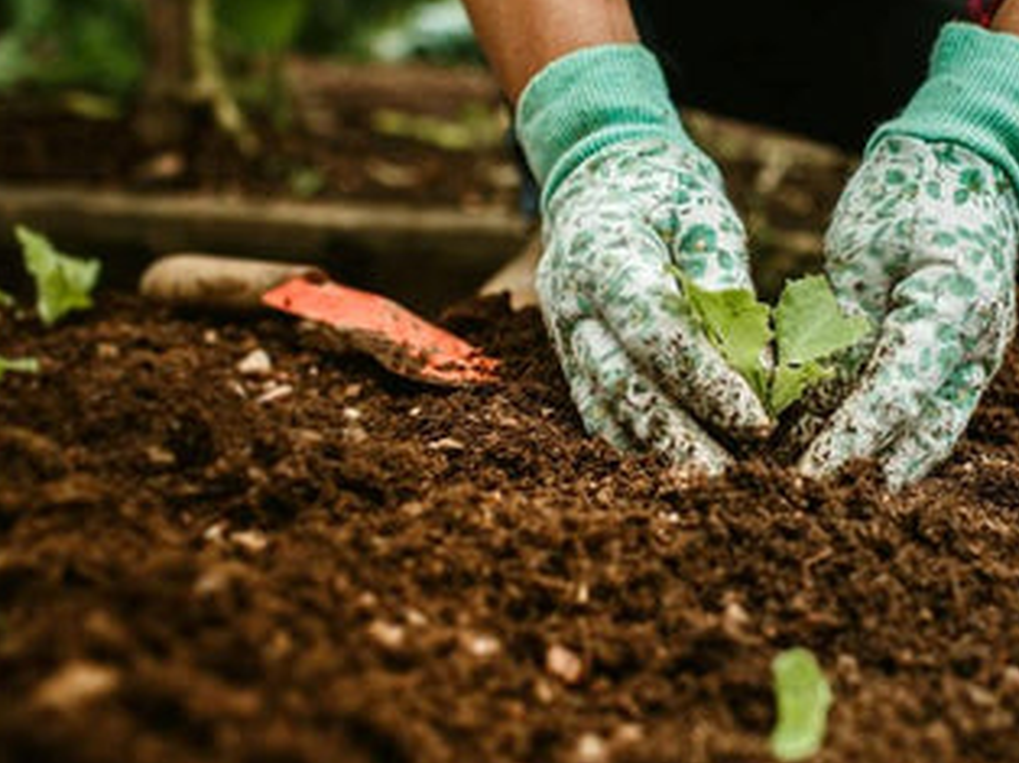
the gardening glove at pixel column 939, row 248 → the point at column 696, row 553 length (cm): 20.2
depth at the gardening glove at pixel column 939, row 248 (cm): 91.0
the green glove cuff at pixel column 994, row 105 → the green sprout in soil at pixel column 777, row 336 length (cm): 16.7
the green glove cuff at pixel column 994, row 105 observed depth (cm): 95.1
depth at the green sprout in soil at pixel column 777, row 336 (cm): 86.6
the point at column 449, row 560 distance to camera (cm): 76.4
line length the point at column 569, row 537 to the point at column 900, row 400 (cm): 16.6
